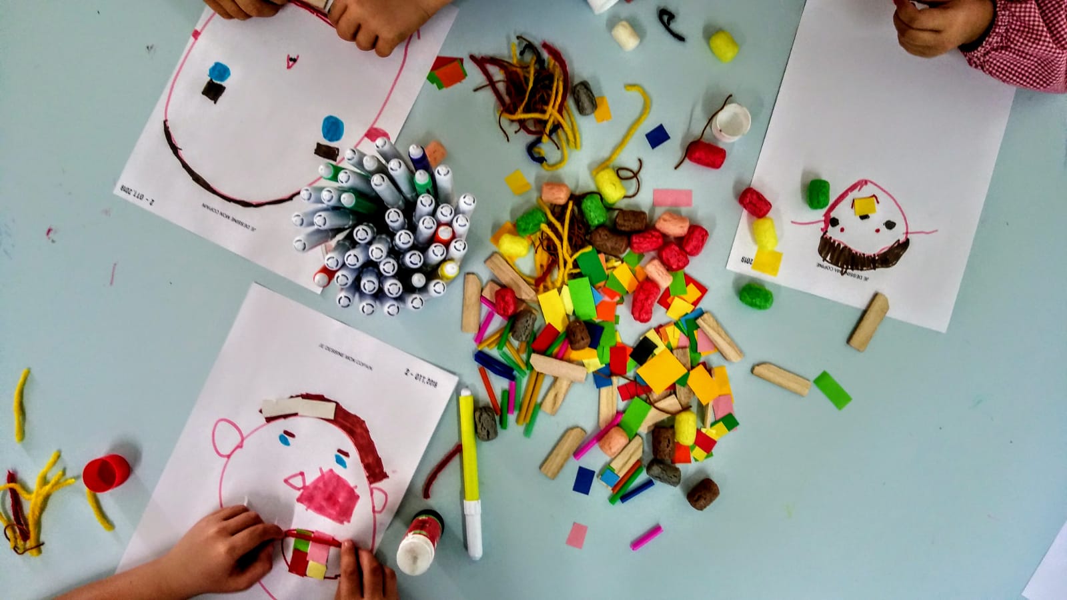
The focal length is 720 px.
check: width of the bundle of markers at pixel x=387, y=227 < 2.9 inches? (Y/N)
N.
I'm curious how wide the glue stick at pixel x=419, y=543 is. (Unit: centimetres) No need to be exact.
3
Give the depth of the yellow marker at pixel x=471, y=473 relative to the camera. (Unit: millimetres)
657
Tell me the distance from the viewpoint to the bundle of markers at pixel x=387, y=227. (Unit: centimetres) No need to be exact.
61
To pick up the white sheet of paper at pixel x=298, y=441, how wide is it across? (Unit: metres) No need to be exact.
0.23
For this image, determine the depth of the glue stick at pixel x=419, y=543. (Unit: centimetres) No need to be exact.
62
